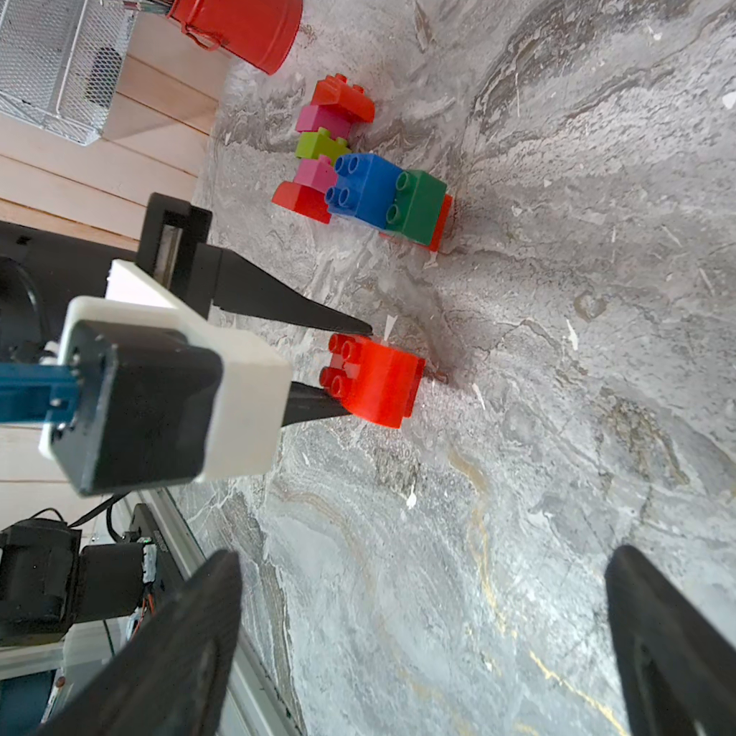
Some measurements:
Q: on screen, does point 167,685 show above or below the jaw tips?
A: Below.
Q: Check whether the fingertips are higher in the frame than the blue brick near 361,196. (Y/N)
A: N.
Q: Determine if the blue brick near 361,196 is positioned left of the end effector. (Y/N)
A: Y
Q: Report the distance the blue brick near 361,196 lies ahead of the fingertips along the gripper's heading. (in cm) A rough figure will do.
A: 18 centimeters forward.
